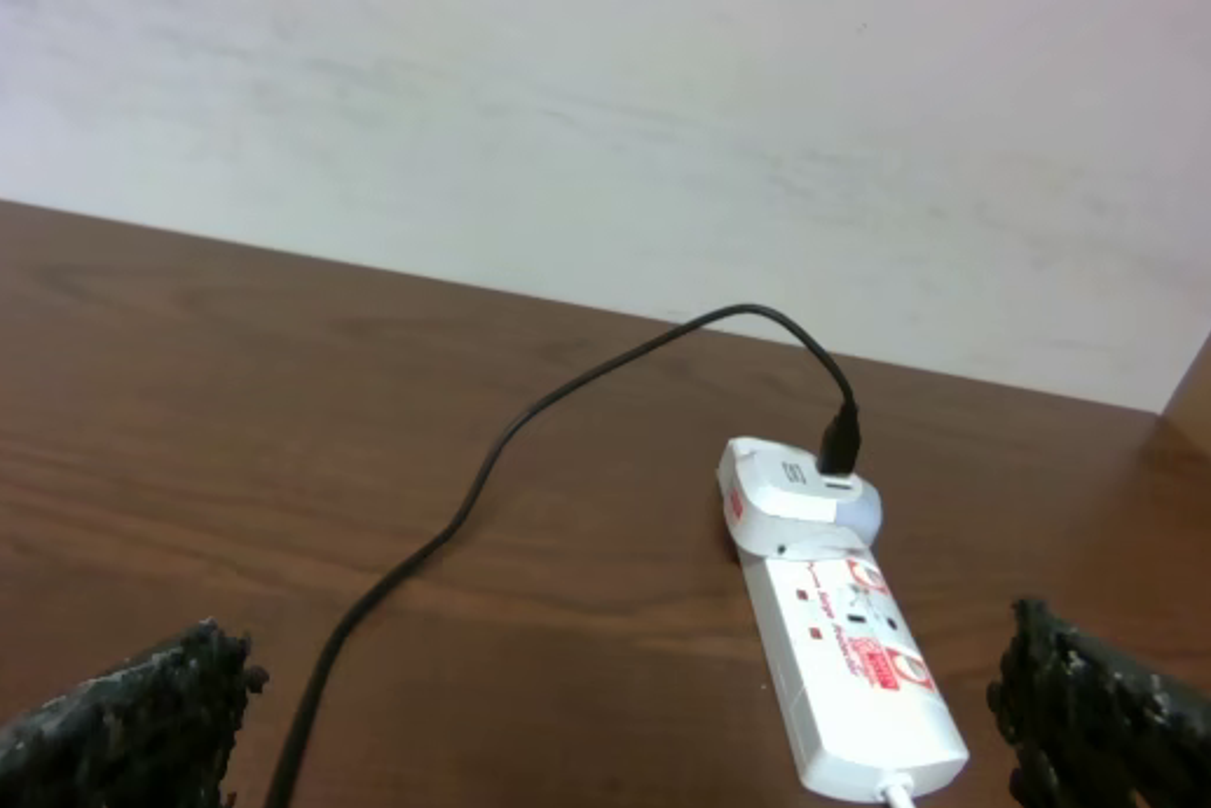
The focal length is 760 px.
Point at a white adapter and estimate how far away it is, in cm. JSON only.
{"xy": [874, 736], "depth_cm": 27.0}
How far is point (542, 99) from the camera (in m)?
0.534
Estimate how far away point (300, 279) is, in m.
0.558
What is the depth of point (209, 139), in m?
0.536
